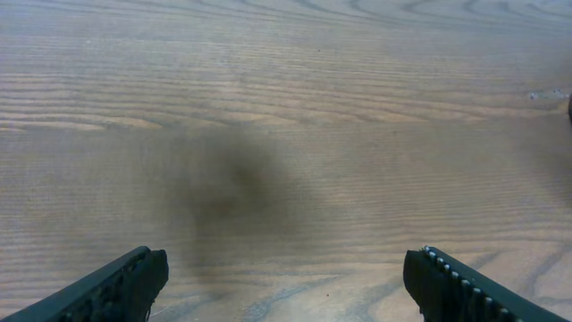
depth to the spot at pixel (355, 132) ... 0.370 meters
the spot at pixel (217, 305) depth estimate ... 0.257 meters
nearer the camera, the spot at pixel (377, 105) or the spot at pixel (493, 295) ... the spot at pixel (493, 295)
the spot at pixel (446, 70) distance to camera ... 0.457 meters
